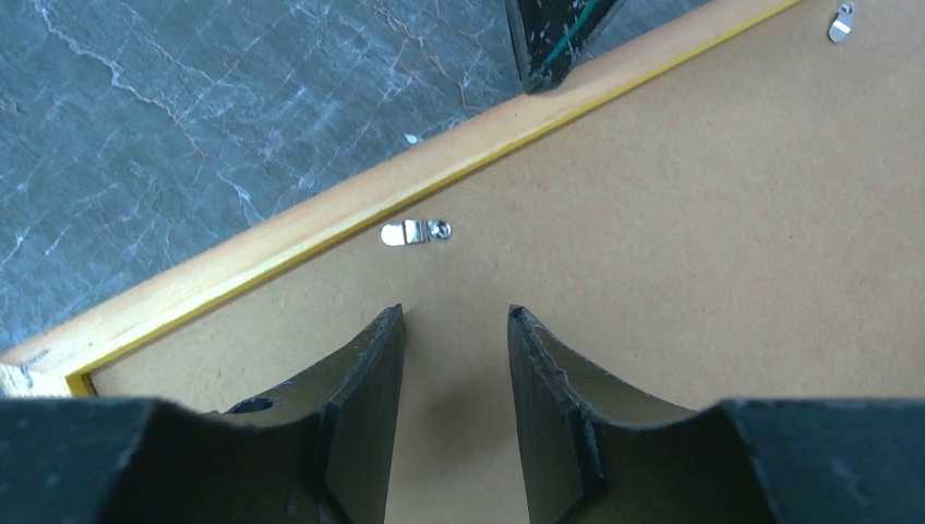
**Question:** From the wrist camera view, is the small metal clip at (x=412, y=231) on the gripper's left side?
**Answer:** Yes

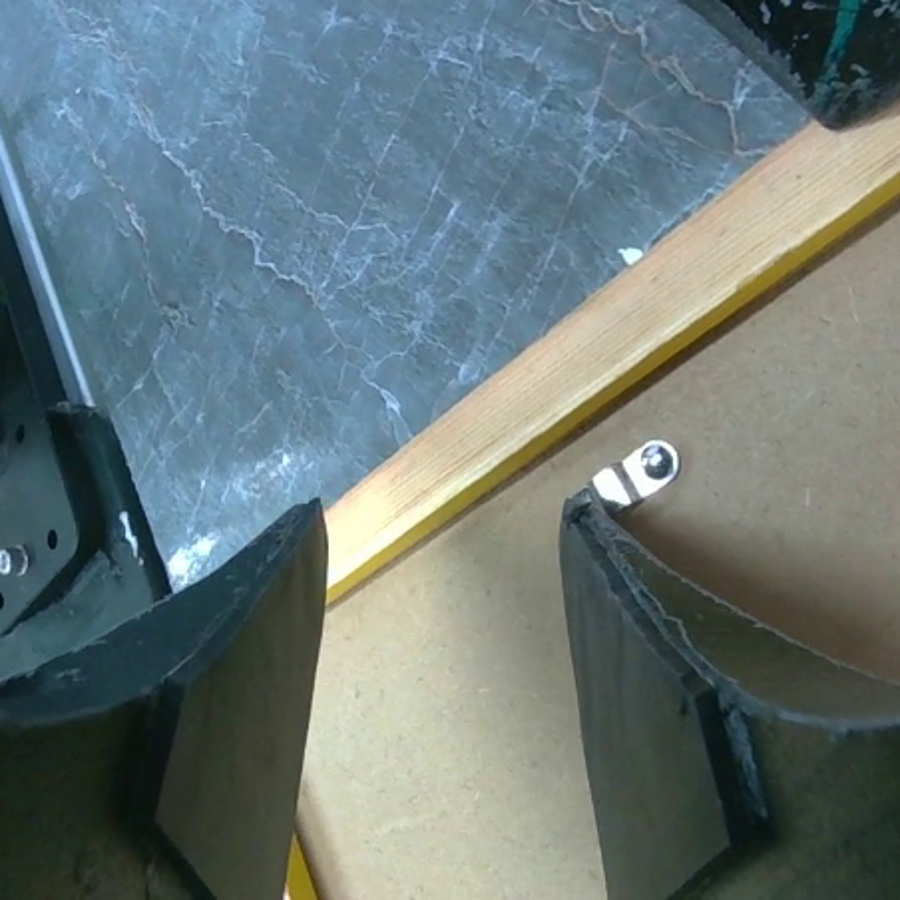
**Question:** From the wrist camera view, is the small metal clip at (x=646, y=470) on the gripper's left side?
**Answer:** No

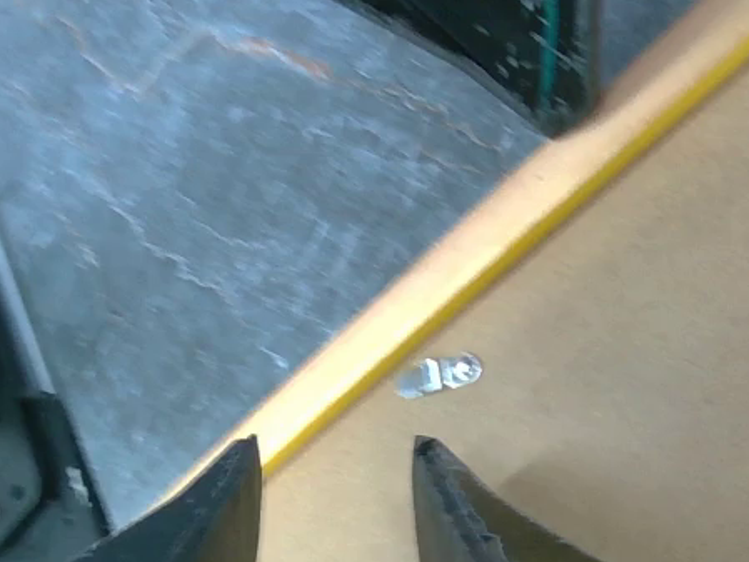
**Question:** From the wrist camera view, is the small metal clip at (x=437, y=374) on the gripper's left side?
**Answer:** No

